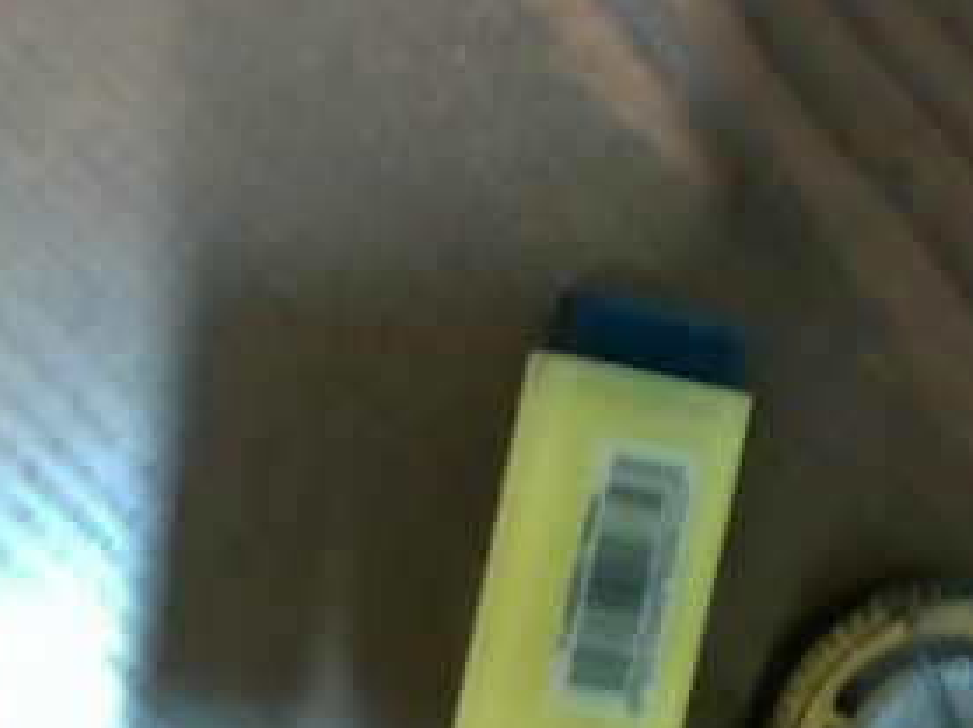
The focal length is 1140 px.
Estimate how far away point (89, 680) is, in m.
0.14
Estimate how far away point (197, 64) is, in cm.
13.9
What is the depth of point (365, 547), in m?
0.14
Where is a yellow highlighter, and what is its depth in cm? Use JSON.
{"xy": [631, 397], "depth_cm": 12.5}
